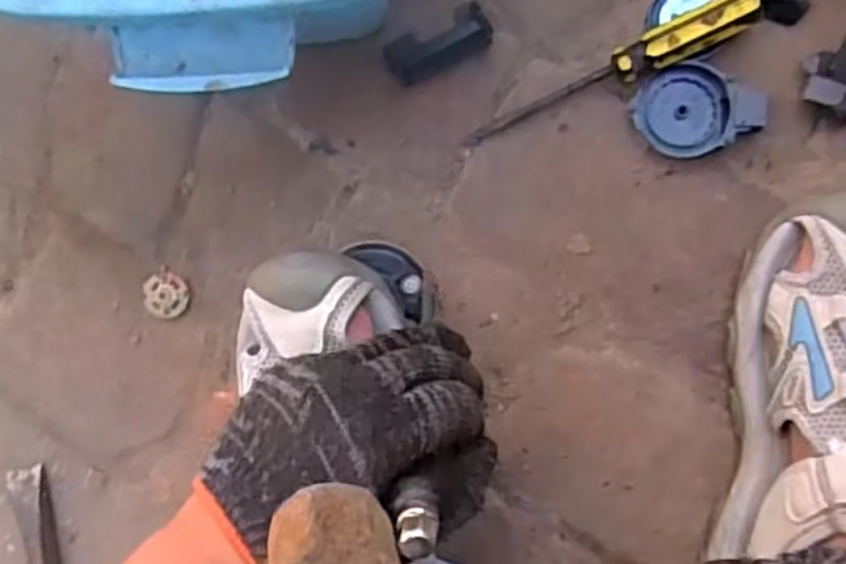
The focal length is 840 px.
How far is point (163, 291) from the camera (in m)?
0.506
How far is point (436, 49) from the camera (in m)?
0.487
